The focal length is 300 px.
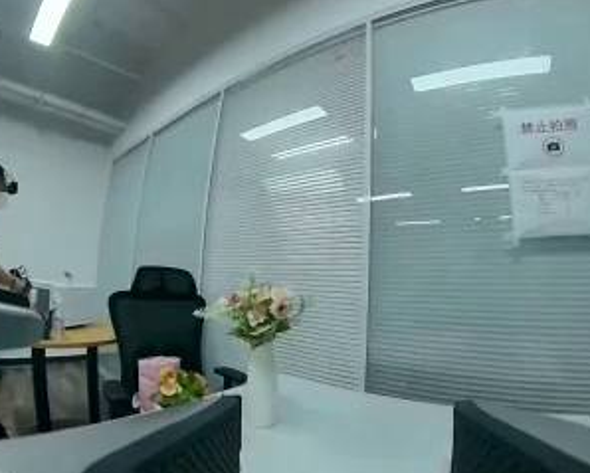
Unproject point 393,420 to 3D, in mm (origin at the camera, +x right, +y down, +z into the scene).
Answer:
(225, 448, 618)

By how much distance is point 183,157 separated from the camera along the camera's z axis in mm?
2133

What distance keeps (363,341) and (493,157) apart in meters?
0.808

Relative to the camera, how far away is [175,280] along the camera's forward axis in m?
1.535

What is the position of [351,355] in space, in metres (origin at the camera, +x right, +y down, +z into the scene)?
(0.206, 0.453, 1.068)

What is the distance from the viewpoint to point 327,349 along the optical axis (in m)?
1.139

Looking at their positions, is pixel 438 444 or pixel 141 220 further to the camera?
pixel 141 220

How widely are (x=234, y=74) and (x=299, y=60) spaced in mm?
565

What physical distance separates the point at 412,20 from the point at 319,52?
1.643 feet

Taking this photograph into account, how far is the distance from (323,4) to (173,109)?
1471 millimetres

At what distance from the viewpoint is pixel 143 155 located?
2.646m

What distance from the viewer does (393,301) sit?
3.300 feet

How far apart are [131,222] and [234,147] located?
4.711 ft

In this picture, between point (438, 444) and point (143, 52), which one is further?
point (143, 52)

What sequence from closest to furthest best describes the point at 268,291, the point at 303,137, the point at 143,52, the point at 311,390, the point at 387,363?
the point at 268,291
the point at 311,390
the point at 387,363
the point at 303,137
the point at 143,52

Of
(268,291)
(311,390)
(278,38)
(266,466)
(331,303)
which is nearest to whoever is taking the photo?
(266,466)

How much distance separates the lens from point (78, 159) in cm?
308.0

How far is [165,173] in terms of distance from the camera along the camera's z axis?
227.7 cm

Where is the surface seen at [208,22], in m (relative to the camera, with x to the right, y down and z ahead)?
(-0.806, -1.858, 2.351)

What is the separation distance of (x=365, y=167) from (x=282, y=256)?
0.542 meters

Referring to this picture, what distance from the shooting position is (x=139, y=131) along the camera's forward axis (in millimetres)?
2813

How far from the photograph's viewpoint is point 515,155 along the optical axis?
31.38 inches

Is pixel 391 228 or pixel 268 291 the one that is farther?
pixel 391 228
